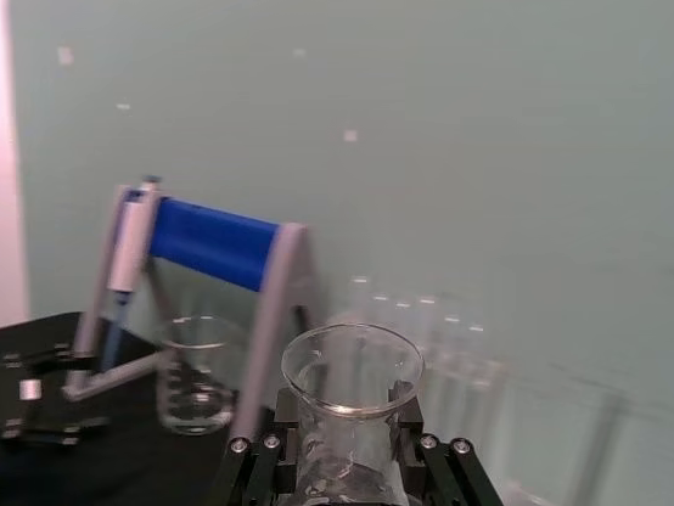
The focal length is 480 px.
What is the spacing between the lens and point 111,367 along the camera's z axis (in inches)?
26.98

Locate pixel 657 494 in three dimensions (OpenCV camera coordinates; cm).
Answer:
(25.5, 19.2, 38.5)

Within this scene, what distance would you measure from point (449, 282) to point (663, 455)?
0.214 meters

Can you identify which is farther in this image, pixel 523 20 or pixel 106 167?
pixel 106 167

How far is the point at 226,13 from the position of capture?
57.6 centimetres

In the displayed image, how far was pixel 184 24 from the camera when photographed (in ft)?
2.036

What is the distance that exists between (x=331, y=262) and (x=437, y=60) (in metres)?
0.235

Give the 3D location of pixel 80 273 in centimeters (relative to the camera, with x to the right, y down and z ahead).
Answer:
(-48.0, 3.8, 88.0)

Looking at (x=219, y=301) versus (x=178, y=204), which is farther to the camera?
(x=219, y=301)

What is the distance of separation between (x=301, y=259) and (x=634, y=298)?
278 millimetres

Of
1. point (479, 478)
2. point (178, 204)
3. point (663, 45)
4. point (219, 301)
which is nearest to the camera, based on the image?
point (479, 478)

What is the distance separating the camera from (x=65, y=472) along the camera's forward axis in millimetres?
474

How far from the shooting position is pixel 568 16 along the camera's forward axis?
372 millimetres

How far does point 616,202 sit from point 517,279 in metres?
0.099

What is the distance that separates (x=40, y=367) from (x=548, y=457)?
1.521 feet

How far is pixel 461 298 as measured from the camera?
457mm

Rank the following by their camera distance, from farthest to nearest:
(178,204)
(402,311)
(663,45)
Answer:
1. (178,204)
2. (402,311)
3. (663,45)

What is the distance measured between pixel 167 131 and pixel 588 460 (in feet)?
2.072

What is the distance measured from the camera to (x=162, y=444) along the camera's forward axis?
0.535 m

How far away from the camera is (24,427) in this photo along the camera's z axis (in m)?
0.365

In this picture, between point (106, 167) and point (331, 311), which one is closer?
point (331, 311)

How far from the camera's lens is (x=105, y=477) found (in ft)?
1.560

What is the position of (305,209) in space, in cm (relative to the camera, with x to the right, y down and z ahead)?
(-3.6, -5.0, 55.1)
